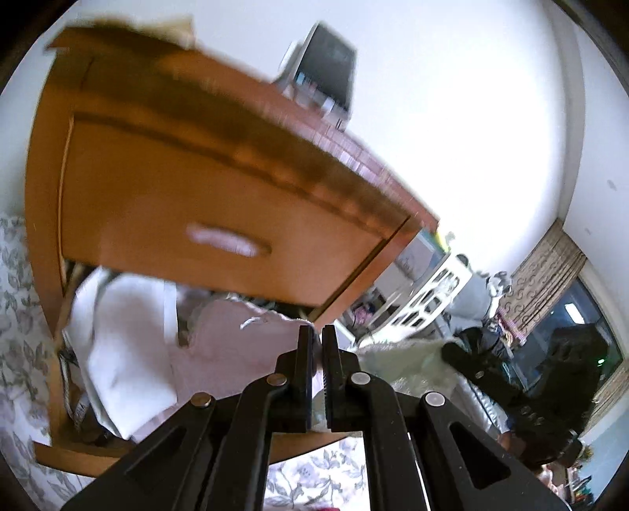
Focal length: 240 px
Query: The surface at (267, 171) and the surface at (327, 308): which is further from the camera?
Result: the surface at (327, 308)
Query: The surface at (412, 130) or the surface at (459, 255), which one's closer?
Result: the surface at (412, 130)
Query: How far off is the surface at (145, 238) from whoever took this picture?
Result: approx. 188 mm
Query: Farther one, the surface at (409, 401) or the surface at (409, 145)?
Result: the surface at (409, 145)
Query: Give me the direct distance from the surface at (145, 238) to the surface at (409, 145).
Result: approx. 760 mm
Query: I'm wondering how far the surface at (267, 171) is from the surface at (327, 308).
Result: approx. 249 mm
